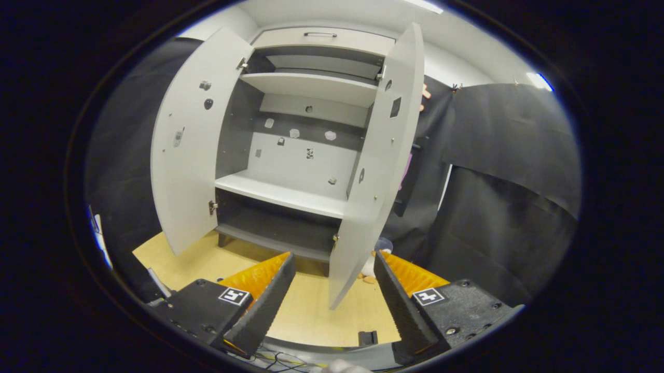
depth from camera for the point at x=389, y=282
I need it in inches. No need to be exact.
4 inches
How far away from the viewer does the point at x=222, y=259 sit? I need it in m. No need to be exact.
0.55 meters
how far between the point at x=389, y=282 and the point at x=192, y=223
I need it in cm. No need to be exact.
57 centimeters
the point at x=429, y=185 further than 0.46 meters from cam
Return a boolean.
true
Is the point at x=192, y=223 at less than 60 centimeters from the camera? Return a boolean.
true
